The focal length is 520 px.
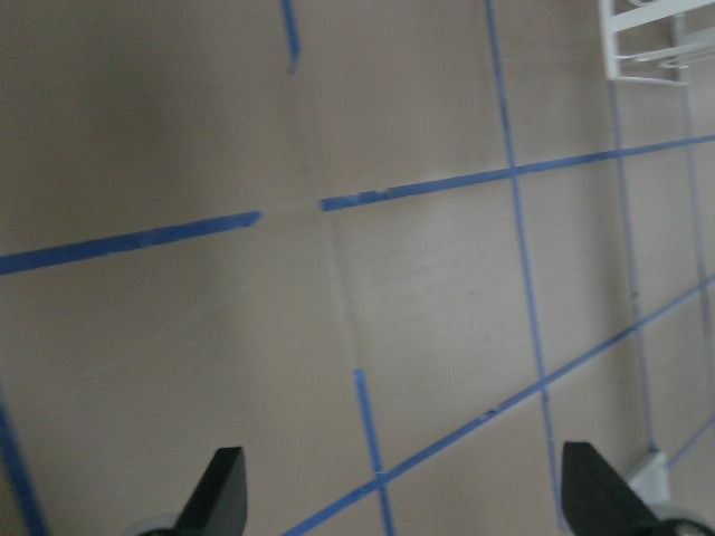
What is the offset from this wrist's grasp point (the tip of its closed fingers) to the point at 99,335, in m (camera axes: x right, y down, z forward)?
(-0.171, -0.017, 0.153)

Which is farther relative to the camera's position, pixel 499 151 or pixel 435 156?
pixel 499 151

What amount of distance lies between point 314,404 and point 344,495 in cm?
8.6

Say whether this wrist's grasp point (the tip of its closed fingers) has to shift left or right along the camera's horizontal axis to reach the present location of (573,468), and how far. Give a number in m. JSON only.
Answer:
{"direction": "right", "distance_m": 0.044}

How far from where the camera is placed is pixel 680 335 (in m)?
0.798

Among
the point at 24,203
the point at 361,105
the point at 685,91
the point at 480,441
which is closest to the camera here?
the point at 24,203

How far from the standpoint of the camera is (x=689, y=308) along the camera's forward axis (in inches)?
32.07

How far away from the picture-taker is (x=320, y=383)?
40.9 centimetres

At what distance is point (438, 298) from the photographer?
483mm

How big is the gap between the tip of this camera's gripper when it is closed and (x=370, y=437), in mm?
294

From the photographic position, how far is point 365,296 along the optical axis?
1.419 feet

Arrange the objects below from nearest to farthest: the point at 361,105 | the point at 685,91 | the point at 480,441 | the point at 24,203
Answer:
the point at 24,203
the point at 361,105
the point at 480,441
the point at 685,91

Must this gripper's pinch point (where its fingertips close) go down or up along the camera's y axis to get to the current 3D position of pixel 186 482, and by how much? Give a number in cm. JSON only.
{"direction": "down", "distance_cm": 8.7}

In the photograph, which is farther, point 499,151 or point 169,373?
point 499,151

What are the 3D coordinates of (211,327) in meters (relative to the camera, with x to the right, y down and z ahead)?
(-0.103, 0.042, 0.354)

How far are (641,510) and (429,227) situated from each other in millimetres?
373

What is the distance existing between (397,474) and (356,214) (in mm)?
233

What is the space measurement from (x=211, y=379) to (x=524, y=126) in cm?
40.6

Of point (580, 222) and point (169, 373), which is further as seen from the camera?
point (580, 222)

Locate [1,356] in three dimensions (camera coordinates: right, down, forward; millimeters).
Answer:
(-199, 50, 284)

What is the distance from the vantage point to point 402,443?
0.464 m

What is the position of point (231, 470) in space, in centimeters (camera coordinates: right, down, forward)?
(-3.3, 5.2, 13.1)

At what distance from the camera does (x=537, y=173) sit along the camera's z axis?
0.567 m

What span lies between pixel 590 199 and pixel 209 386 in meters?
0.501

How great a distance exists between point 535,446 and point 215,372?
39.5 cm

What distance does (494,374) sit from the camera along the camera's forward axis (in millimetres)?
535

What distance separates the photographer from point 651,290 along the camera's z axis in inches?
28.96
